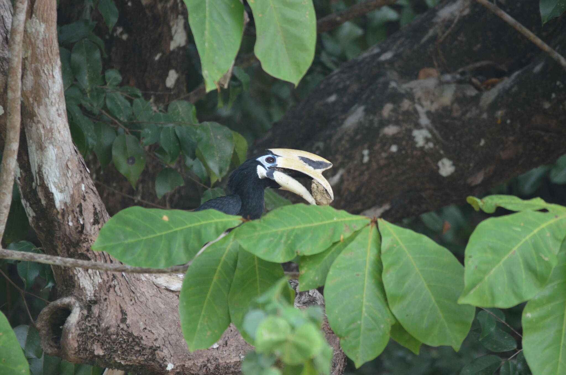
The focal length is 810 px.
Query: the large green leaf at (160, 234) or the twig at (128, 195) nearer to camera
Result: The large green leaf is closer.
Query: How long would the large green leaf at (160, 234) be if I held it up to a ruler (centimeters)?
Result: 21.4 centimeters.
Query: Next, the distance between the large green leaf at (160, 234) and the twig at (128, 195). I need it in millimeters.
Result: Roughly 846 millimeters in a straight line.
